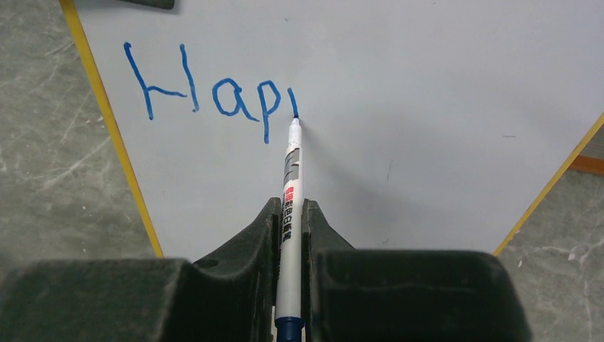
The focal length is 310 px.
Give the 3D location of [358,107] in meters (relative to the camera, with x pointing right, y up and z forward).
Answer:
(0.033, 0.041, 0.204)

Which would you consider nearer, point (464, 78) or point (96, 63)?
point (96, 63)

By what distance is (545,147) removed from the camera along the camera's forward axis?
0.797 ft

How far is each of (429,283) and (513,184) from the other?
11.26 inches

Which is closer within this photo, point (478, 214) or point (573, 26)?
point (573, 26)

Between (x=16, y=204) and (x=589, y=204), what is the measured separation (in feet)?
2.28

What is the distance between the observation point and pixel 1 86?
35.0 centimetres

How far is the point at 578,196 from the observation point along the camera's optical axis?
0.41 m

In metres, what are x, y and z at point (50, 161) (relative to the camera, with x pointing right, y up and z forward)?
(-0.284, 0.009, 0.338)

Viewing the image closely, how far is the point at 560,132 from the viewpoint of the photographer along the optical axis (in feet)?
0.77

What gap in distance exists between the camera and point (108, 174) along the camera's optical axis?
1.123 ft

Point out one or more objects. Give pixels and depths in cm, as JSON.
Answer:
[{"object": "board", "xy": [427, 107], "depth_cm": 21.0}]

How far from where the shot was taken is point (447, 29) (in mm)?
177

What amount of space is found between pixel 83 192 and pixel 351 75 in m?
0.32

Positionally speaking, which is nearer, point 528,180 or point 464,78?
point 464,78

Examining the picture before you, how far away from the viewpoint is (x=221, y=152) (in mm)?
216

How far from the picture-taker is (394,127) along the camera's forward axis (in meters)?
0.22

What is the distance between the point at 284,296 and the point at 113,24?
16.1 cm
